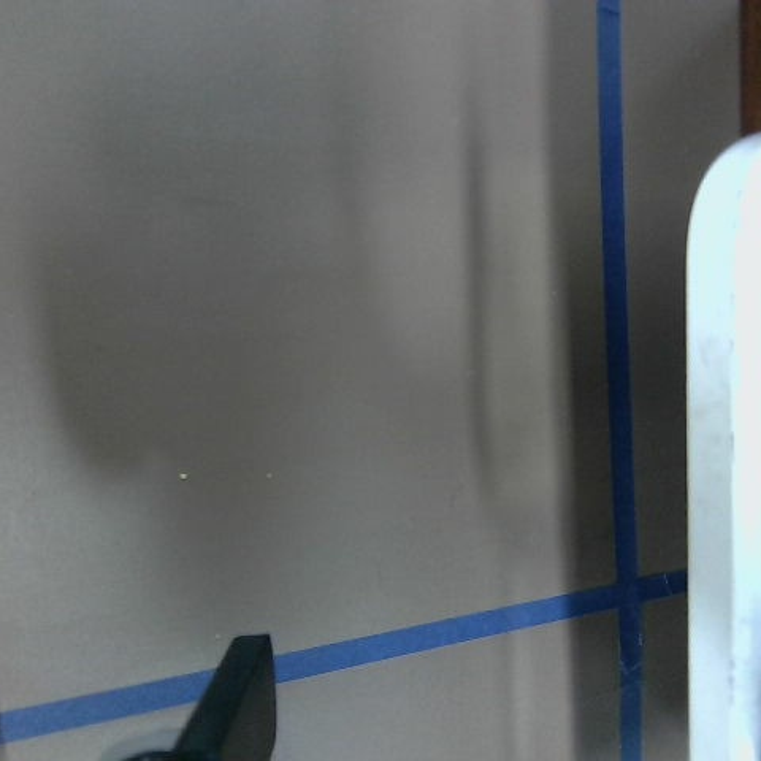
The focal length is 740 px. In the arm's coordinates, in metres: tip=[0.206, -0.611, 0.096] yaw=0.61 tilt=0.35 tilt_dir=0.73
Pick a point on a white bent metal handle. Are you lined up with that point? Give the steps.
White bent metal handle: pixel (733, 446)
Spot straight below the gripper: (374, 532)
Gap right in the image ≈ 0.031 m
Gap up in the image ≈ 0.048 m
Image right, in the arm's axes = (cos(yaw), sin(yaw)) = (cos(0.61), sin(0.61)) = (0.820, 0.573)
Image up, in the arm's axes = (-sin(yaw), cos(yaw)) = (-0.573, 0.820)
Move = gap right × image right + gap up × image up = 0.031 × (0.820, 0.573) + 0.048 × (-0.573, 0.820) = (-0.002, 0.057) m
New position = tip + move = (0.206, -0.611) + (-0.002, 0.057) = (0.204, -0.554) m
Length of the move = √((-0.002)² + 0.057²) = 0.057 m
Lined up (within 0.02 m)? 0.057 ≥ 0.02, so no
